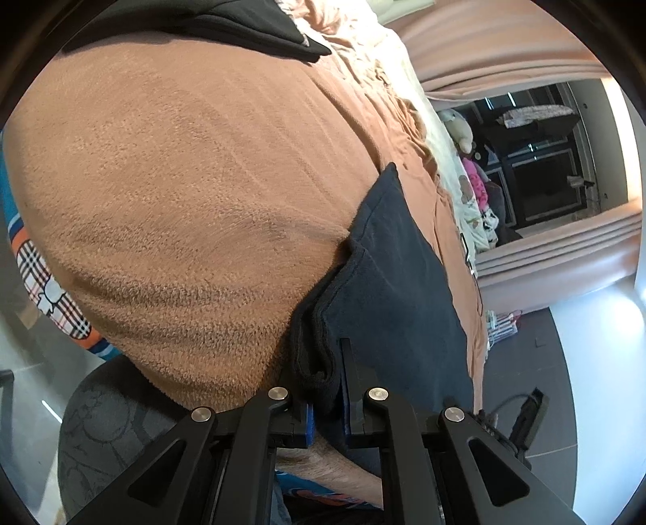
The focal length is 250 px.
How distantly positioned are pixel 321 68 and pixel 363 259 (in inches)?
12.65

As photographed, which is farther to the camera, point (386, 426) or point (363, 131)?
point (363, 131)

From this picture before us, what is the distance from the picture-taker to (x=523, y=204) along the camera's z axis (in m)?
1.993

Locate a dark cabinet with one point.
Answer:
(537, 177)

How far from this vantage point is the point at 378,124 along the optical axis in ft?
1.394

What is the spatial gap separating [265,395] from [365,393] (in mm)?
34

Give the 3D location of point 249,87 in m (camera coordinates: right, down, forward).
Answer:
(-0.051, -0.131, 0.125)

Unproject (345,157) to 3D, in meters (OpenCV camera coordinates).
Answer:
(0.020, -0.118, 0.218)

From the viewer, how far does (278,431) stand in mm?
65

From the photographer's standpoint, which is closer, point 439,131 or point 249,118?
point 249,118

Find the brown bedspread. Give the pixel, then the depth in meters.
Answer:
[181,181], 0.078 meters

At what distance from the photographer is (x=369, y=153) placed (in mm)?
285

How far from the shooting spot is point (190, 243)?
7.8 centimetres

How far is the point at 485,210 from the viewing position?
158.3cm

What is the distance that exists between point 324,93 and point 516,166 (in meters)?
2.748

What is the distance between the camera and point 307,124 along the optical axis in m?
0.177

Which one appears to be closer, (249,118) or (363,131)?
(249,118)

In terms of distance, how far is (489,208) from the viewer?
1600 millimetres

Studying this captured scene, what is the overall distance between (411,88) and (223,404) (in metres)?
1.292
